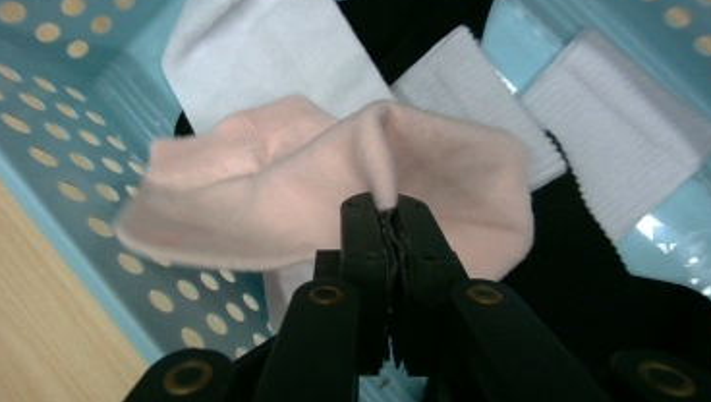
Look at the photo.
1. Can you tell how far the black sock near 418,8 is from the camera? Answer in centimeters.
17.5
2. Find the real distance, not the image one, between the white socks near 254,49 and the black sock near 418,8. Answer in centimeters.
7.3
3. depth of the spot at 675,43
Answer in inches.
6.6
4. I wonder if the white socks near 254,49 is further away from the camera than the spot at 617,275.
yes
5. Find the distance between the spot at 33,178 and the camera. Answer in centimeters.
11.9
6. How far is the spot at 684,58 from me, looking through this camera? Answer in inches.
6.6
